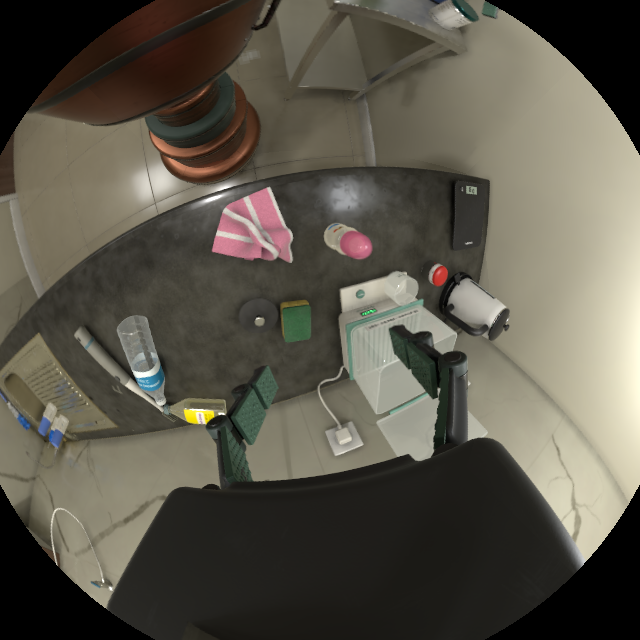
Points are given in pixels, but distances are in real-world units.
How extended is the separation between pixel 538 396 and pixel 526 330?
24.7cm

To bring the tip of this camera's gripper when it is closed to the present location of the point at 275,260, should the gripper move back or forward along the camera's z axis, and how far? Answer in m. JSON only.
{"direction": "forward", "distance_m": 0.271}

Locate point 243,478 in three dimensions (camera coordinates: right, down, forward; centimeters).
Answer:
(-3.3, 6.8, 7.2)

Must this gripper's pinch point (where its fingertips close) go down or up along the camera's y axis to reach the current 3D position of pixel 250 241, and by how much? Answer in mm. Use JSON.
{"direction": "up", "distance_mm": 191}

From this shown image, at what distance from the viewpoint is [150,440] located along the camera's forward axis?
1.799 ft

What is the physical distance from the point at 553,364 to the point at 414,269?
622 mm

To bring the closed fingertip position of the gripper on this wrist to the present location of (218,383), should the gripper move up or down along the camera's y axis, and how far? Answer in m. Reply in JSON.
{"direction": "down", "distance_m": 0.145}

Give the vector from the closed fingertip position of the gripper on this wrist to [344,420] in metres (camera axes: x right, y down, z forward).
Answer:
(0.063, 0.260, 0.424)

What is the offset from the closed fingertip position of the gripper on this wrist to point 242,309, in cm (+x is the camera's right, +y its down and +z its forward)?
(-17.9, -6.0, 29.0)

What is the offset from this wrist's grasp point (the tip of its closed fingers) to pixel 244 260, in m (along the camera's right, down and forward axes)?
(-0.164, -0.159, 0.249)

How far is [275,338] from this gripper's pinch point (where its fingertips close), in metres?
0.392

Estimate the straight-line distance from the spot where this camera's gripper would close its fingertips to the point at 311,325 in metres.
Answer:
0.389

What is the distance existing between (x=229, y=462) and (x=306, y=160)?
53.37 inches

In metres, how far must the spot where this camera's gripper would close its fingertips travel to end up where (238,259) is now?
0.340

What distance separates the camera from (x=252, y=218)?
1.229 feet

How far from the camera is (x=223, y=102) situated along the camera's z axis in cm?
35.5

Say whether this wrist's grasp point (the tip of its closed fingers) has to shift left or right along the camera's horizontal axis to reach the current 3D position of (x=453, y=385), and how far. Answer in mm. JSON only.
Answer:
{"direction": "right", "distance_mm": 47}

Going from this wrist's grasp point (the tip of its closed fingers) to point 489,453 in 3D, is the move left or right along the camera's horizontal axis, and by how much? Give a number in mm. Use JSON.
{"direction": "right", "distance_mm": 25}

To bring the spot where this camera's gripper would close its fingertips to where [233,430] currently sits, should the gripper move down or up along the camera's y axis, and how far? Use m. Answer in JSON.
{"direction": "down", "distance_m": 0.028}

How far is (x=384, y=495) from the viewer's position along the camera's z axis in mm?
30
